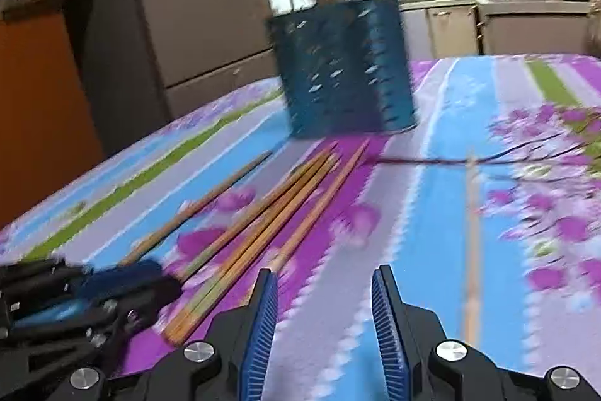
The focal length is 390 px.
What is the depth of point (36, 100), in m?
0.780
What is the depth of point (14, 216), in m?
0.726
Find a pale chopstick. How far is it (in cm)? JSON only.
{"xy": [329, 194], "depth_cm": 28.7}
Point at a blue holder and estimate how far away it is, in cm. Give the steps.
Pixel: (339, 55)
Endpoints: (331, 3), (351, 133)
Size in pixels = sqrt((351 - 331)**2 + (133 - 3)**2) = 132 px
Real size ~ 13.5 cm
Distance from the camera = focal length * real size / size in pixels = 390 * 13.5 / 132 = 39.9 cm
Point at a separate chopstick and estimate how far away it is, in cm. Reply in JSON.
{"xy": [185, 323], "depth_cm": 18.4}
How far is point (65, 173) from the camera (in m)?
0.875
